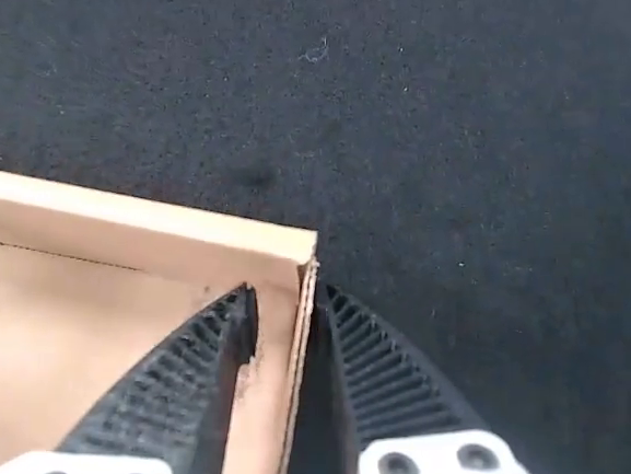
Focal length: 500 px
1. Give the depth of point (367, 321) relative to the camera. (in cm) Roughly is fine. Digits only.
12
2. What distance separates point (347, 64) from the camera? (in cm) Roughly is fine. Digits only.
18
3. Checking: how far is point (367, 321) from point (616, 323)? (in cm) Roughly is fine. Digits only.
9
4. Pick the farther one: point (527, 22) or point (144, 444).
point (527, 22)
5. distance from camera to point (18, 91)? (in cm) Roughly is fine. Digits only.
18
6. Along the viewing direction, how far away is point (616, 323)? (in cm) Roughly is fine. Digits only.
16
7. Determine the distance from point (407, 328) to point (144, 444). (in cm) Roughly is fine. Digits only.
9
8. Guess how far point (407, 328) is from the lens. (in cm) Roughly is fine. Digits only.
15
